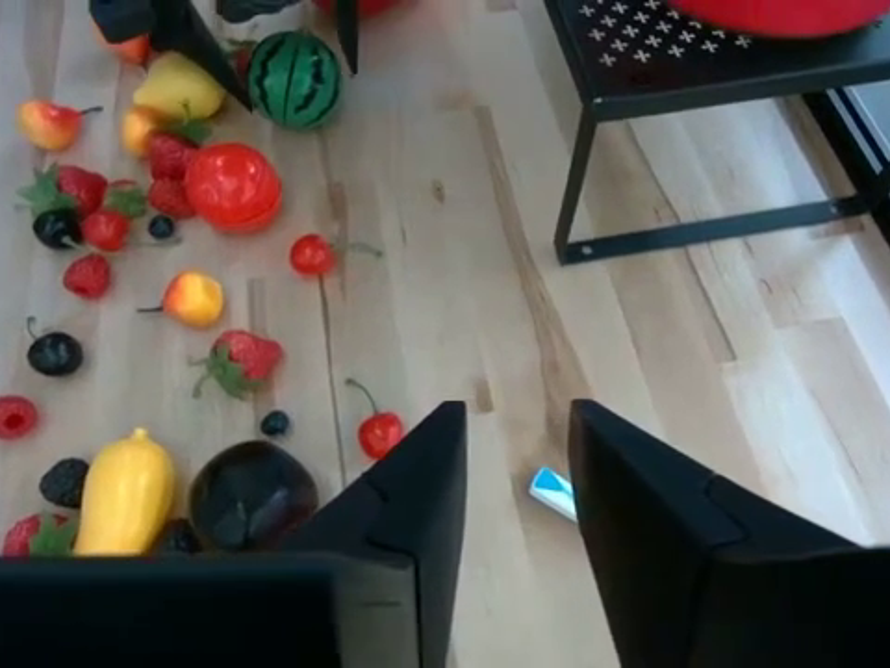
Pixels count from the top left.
### Suppose the image were accidentally flipped top-to-bottom. On which side of centre would the dark berry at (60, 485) then be, left or right?
left

### A stop to keep the dark berry from being dragged toward the gripper should go on which side of the dark berry, left or right, in the camera's view?
right

